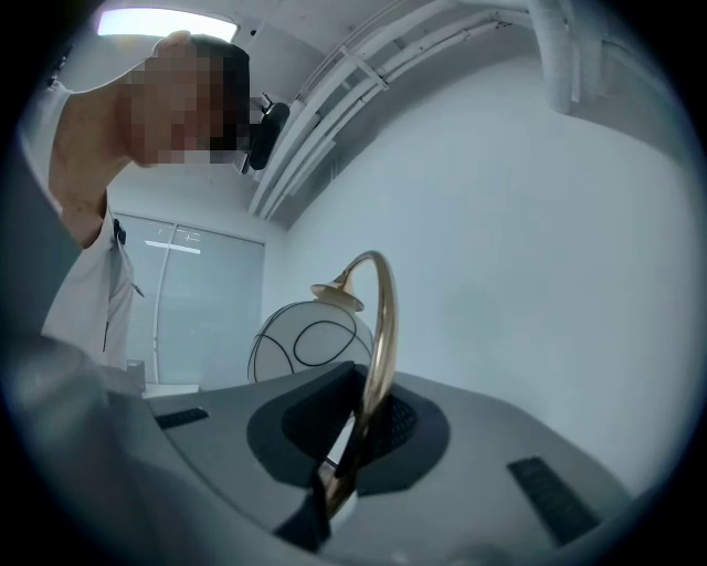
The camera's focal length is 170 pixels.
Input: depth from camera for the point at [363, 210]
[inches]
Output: The distance from the camera to the point at [363, 210] is 42.0 in.
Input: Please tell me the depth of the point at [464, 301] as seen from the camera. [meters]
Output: Relative to the camera, the point at [464, 301] sits at a depth of 0.587 m.
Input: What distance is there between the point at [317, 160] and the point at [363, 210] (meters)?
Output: The actual distance between the point at [317, 160] and the point at [363, 210] is close to 0.834 m.
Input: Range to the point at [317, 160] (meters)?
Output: The range from the camera to the point at [317, 160] is 1.360 m.
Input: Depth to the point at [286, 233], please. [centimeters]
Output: The point at [286, 233] is at a depth of 209.2 cm.
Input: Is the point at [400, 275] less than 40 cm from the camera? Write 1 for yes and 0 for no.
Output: 0
